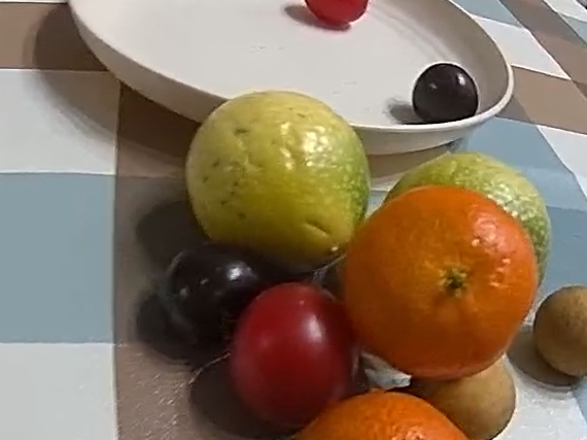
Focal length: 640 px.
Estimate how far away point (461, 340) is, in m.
0.126
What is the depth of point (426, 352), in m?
0.127
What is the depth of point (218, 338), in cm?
15.0
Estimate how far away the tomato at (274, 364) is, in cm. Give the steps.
Physical size: about 3.0 cm
Endpoints: (235, 392), (346, 315)
Size in the image = sqrt((346 - 235)^2 + (392 - 315)^2) = 135 px
Depth = focal length * physical size / size in the image = 640 * 3.0 / 135 = 14.2 cm
